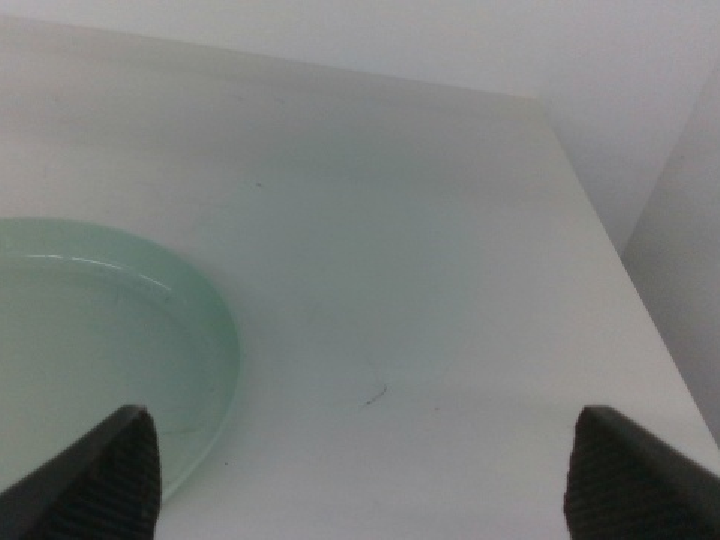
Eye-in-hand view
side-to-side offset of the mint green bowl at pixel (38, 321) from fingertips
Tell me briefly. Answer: 13.8cm to the left, roughly.
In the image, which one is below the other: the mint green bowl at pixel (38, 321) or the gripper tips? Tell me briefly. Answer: The gripper tips appear below the mint green bowl at pixel (38, 321) in the image.
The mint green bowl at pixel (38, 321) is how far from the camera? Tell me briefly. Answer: Depth: 30.6cm.
